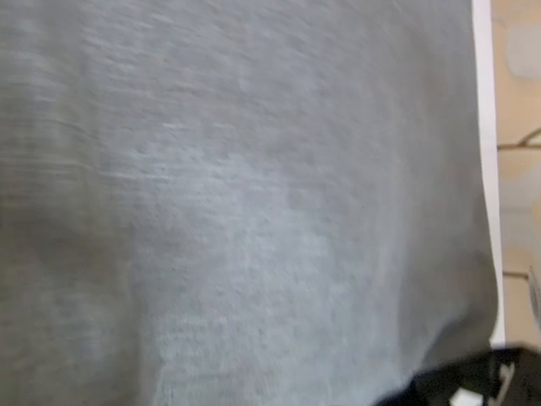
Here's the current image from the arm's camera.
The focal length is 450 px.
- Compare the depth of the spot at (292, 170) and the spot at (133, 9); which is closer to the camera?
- the spot at (133, 9)
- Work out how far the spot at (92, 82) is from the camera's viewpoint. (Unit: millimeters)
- ~106 millimeters
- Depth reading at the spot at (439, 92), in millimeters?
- ~293 millimeters
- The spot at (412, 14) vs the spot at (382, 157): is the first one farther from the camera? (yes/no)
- yes
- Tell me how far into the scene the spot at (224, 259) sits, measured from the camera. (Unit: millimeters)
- ~137 millimeters
